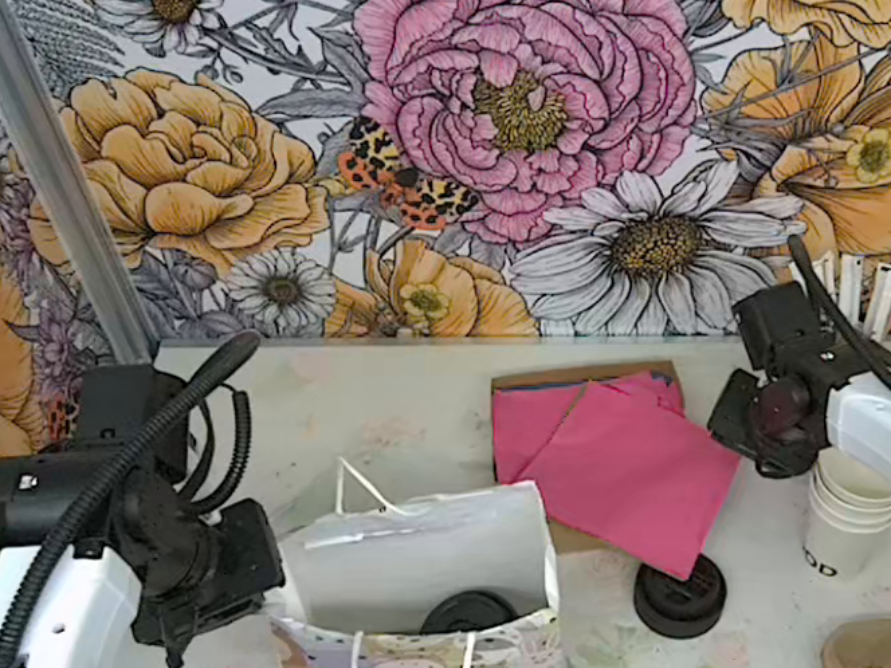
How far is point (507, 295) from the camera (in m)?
1.226
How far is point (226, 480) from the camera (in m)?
0.641
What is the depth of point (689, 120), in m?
1.045
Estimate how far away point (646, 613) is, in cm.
98.6
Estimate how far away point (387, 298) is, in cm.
122.9
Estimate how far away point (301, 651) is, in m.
0.716
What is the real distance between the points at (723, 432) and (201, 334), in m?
0.702
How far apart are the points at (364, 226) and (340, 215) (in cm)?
2.9
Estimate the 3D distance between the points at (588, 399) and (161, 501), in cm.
62.2
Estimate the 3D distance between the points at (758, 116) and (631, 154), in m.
0.137
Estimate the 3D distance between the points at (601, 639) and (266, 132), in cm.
62.1
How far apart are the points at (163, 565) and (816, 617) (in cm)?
63.8
